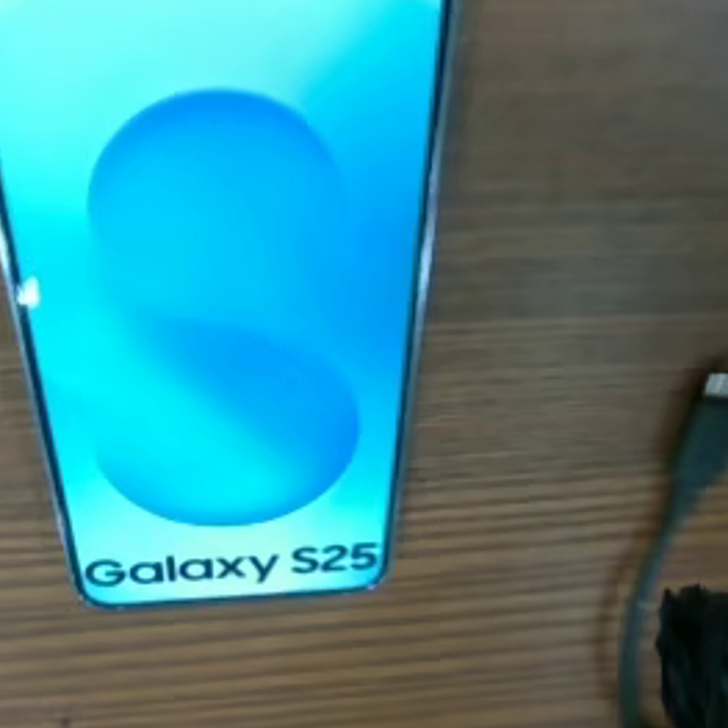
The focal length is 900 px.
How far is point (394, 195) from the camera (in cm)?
14.7
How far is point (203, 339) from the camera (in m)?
0.159
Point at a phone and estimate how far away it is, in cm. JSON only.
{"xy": [203, 48], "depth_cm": 12.9}
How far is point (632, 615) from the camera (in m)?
0.239
